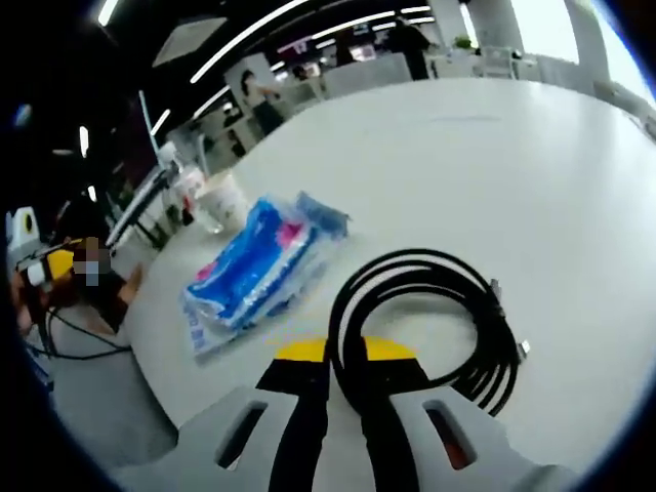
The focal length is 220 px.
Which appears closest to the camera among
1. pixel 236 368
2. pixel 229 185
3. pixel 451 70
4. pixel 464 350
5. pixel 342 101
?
pixel 464 350

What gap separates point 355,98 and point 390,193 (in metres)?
0.725

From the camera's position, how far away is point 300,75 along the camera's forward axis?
244.1 centimetres

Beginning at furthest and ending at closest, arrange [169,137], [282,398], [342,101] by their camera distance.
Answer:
[169,137]
[342,101]
[282,398]

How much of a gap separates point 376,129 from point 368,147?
8.2 cm

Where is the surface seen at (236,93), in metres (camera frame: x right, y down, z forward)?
(-2.014, -2.941, 3.268)

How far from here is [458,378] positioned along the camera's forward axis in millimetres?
85

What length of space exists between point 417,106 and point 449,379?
1.798ft

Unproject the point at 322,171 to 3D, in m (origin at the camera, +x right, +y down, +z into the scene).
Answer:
(-0.023, -0.110, 0.333)

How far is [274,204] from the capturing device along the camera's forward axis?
0.220 meters

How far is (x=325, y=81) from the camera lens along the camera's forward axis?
913 millimetres

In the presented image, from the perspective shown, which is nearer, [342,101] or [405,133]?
[405,133]

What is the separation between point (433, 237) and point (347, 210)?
0.101 m

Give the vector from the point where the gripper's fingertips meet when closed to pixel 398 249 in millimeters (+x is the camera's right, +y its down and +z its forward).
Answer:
(40, -48, 50)

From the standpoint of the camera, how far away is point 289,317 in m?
0.169

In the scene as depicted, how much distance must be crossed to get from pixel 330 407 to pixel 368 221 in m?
0.167

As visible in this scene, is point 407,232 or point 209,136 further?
point 209,136

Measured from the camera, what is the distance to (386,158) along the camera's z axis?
0.290m

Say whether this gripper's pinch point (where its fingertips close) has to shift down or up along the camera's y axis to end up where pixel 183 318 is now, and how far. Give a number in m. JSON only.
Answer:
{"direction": "down", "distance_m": 0.046}

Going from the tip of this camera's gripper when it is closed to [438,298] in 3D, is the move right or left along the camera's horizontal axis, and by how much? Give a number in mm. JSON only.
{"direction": "right", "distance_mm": 58}

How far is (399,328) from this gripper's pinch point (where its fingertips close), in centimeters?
3.0

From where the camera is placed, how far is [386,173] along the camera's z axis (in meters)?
0.262

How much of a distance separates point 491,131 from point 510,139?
4.1 centimetres

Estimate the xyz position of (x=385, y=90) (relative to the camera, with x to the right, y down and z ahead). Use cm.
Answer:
(19.4, -59.7, 69.9)

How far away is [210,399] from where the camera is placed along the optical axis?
0.131 metres

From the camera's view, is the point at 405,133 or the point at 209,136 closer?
the point at 405,133

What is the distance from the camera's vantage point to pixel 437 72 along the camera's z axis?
6.376 ft
